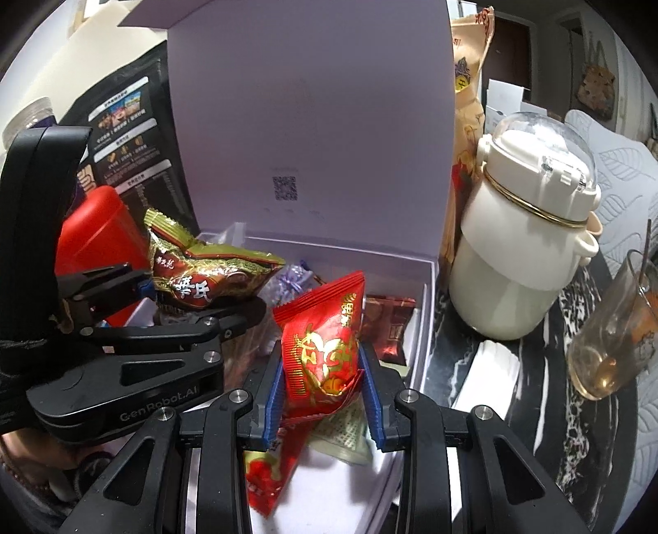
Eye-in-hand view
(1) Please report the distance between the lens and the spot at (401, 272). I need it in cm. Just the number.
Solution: 18.2
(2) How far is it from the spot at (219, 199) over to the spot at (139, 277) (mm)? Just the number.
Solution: 102
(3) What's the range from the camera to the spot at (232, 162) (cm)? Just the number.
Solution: 17.4
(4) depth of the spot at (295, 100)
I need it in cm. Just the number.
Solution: 13.0
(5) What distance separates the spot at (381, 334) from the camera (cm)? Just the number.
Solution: 18.5
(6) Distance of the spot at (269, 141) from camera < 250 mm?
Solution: yes
